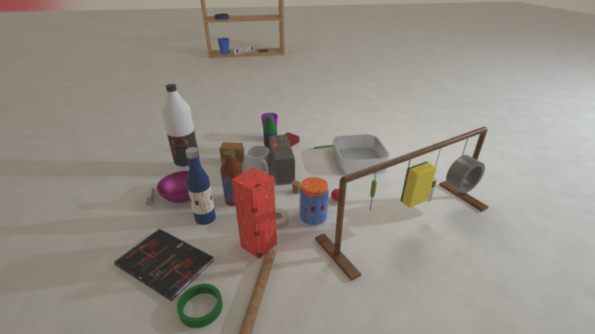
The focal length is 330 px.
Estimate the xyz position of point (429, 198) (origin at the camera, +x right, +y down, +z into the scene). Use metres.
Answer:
(0.369, 0.089, 0.929)

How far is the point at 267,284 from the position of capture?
78.6 cm

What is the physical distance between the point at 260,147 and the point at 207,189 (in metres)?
0.334

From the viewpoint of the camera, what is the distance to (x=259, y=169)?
1148 mm

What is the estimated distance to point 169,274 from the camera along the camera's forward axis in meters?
0.799

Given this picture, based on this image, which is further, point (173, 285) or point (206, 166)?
point (206, 166)

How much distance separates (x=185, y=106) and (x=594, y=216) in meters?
1.292

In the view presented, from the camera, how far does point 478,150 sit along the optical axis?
0.961 m

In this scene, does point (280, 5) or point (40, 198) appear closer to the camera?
point (40, 198)

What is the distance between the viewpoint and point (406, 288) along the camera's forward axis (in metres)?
0.773

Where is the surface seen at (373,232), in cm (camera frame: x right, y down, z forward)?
(21.2, 18.3, 93.1)

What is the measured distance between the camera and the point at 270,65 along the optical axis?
7.598 ft

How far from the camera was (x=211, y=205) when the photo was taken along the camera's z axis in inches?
37.20

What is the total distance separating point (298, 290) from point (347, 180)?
11.13 inches

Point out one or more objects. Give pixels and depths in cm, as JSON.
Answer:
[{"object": "jar", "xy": [314, 200], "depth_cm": 90.0}, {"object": "bottle", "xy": [178, 127], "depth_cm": 106.9}, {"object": "book", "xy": [164, 263], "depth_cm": 82.5}]

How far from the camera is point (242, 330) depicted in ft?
2.179

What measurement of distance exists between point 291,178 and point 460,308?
23.90 inches

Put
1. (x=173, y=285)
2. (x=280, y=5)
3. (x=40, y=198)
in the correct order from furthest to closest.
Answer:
(x=280, y=5), (x=40, y=198), (x=173, y=285)
